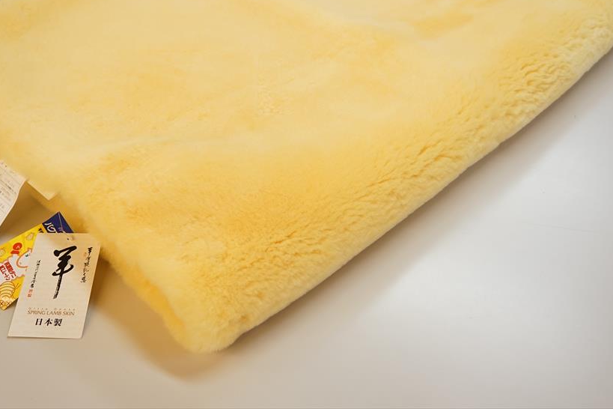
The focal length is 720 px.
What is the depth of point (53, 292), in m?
0.560
